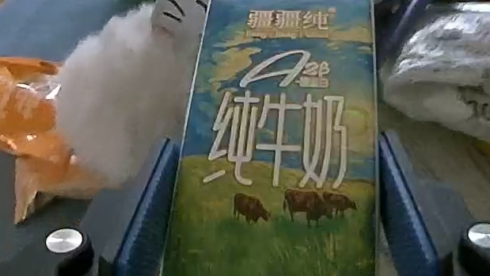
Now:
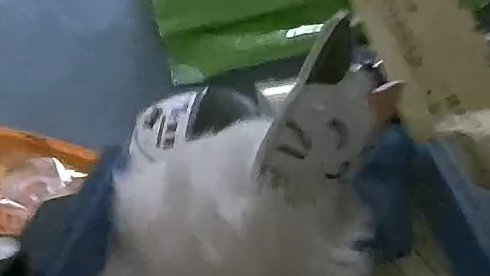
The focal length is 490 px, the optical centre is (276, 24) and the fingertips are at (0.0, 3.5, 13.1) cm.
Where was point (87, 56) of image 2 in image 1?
[71, 24]
